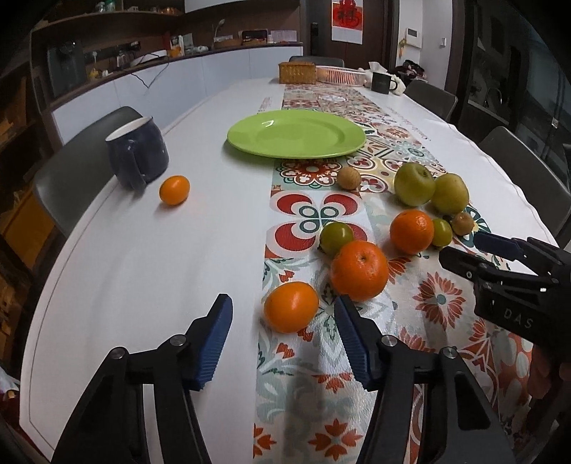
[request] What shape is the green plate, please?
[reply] Round and shallow
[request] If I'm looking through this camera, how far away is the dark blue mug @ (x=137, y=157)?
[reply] 22.7 centimetres or so.
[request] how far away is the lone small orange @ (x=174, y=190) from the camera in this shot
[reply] I'd estimate 21.1 centimetres.
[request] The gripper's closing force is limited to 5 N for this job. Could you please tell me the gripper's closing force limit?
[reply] 5 N
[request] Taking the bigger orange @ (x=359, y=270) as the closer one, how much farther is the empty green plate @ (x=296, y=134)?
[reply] Just about 20.0 centimetres.
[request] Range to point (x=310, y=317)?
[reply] 12.8 centimetres or so.
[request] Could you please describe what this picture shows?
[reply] A black gripper reaches over a long white table with a patterned runner, where orange, green and brown fruits, a green plate and a dark cup are set out.
